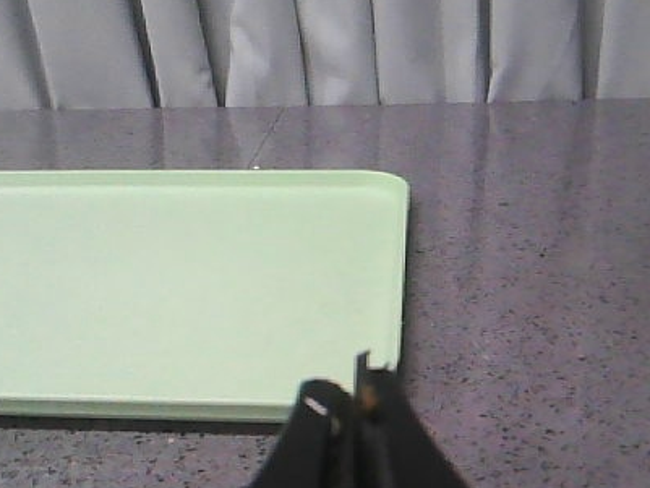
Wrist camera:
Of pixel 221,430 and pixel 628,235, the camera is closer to pixel 221,430.
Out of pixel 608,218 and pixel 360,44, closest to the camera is pixel 608,218.
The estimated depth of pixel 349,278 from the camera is 39.3 centimetres.
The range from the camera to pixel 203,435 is 28.7 centimetres.
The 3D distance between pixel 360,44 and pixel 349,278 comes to 38.7 centimetres.
